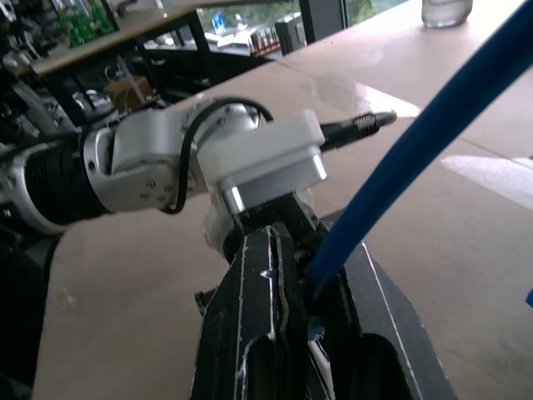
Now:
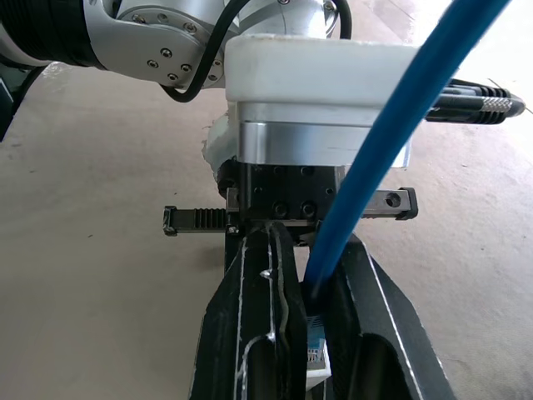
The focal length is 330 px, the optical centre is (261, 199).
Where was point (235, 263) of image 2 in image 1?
on the gripper
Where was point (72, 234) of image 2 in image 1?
[126, 351]
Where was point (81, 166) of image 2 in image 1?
[115, 294]
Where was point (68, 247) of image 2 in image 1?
[126, 362]
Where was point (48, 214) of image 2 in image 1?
[102, 342]
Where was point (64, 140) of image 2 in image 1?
[96, 278]
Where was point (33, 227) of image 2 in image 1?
[94, 357]
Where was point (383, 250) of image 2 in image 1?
hidden
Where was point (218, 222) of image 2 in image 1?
hidden
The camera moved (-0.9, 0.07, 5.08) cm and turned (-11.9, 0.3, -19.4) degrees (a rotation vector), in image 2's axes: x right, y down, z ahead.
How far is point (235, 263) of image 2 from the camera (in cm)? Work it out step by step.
In image 1: it moves with the camera, so can't triangulate
Depth by eye ≈ 7.2 cm
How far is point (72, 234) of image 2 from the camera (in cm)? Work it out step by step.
In image 1: (126, 351)
Lens distortion: small
Corrected for the turn = (126, 351) rotated by (11.9, -0.3, 19.4) degrees = (102, 226)
Disparity in x = 102 − 72 = 30 px
Pixels from centre = 102 − 261 = -159 px
Depth = (focal length × move right − pixels from centre × move ahead) ÷ disparity = (330 × (-0.9) − (-159) × 5.08) ÷ 30 = (-297 − (-807.72)) ÷ 30 = 510.72 ÷ 30 = 17.0 cm
